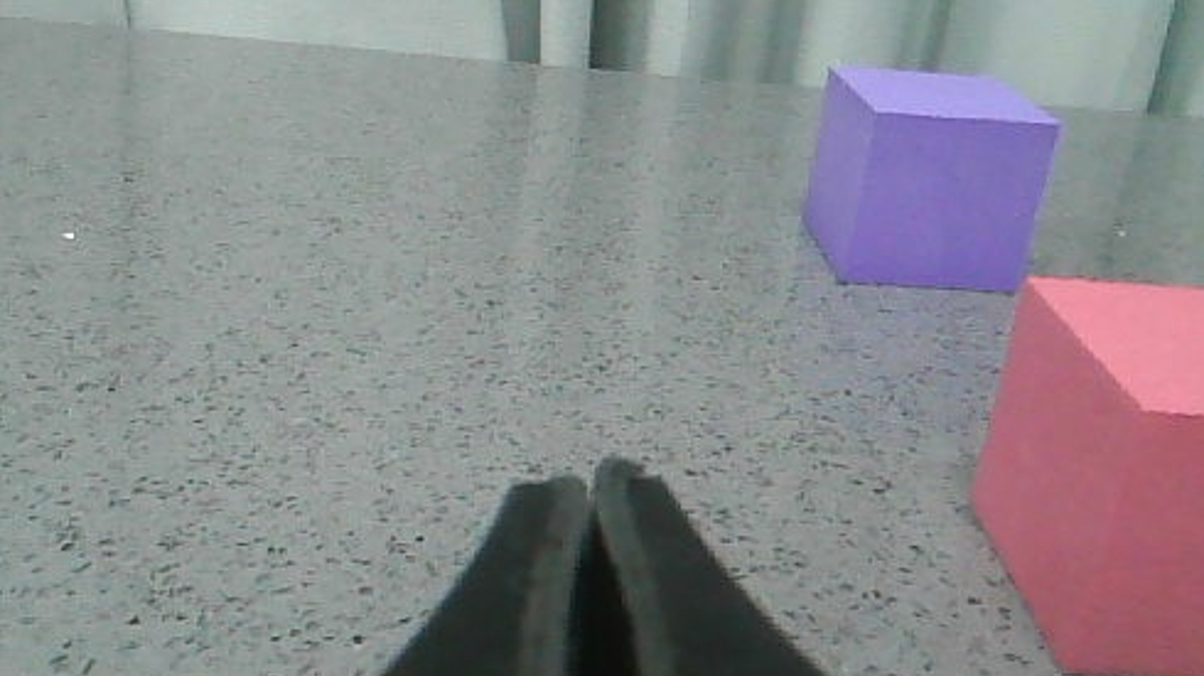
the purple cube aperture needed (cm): 8.0
